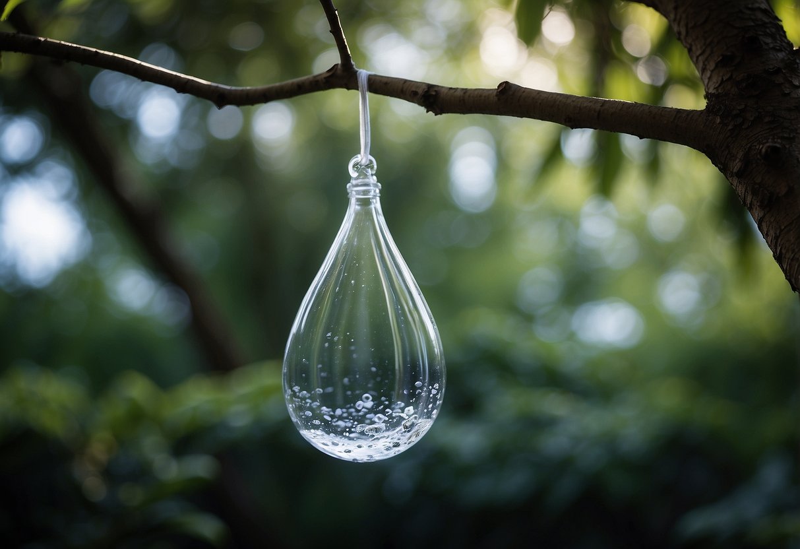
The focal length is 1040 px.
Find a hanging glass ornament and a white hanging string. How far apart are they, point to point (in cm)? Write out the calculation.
Hanging glass ornament: pixel (363, 336), depth ≈ 49.7 cm
White hanging string: pixel (364, 115), depth ≈ 50.6 cm
Difference in the image plane ≈ 10.7 cm
Depth difference = 50.6 − 49.7 = 0.9 cm
Straight-line distance = √(difference in the image plane² + depth difference²) = √(10.7² + 0.9²) = 10.7 cm
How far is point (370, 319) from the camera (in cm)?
50.0
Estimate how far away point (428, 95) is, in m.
0.478
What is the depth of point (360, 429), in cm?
49.3
